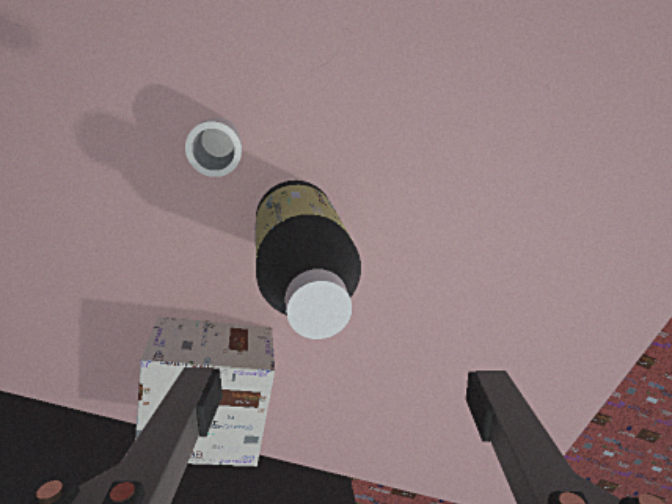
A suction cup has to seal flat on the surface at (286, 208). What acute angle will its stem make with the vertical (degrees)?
90°
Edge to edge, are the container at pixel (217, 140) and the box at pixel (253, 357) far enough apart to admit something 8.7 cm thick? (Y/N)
Y
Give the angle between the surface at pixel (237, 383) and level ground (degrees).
0°
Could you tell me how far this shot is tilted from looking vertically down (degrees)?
24°
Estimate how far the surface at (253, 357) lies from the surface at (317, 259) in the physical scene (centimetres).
13.3 cm
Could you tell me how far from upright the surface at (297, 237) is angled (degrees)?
30°
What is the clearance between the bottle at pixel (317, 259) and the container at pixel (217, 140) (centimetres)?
3.2 cm
